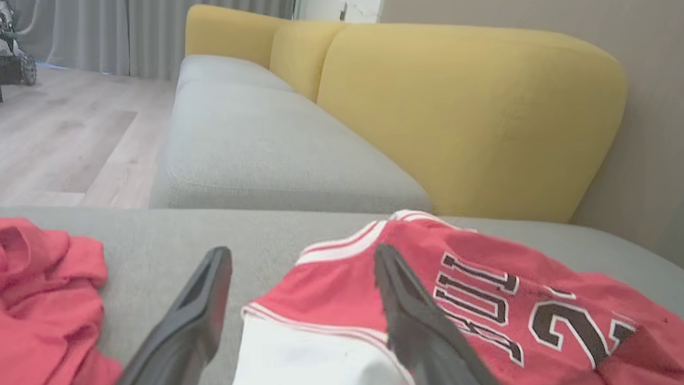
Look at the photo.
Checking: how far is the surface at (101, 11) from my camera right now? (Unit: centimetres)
300.2 centimetres
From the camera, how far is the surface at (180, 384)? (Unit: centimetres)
6.2 centimetres
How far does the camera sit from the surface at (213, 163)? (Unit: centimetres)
64.5 centimetres
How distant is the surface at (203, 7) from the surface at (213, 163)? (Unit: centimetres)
244.8 centimetres
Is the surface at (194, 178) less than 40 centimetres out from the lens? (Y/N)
N
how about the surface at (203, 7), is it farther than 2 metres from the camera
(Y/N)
Y
